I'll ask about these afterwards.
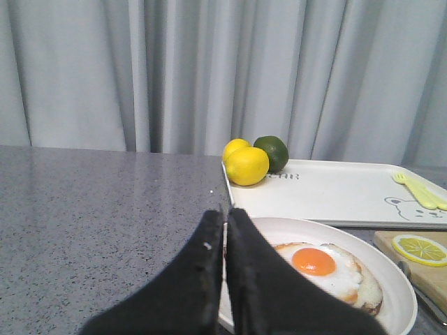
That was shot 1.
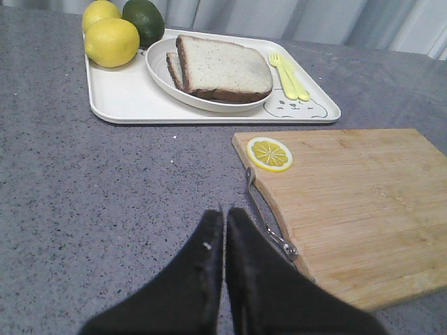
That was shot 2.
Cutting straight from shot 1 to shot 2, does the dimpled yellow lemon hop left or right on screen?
left
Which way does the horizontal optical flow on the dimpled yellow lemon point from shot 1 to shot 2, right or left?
left
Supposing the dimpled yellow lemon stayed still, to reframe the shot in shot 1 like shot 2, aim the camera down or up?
down
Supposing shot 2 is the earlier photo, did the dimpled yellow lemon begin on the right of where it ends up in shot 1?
no
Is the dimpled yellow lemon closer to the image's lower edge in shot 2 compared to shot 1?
no
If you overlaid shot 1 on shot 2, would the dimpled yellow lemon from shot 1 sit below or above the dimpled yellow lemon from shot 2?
below
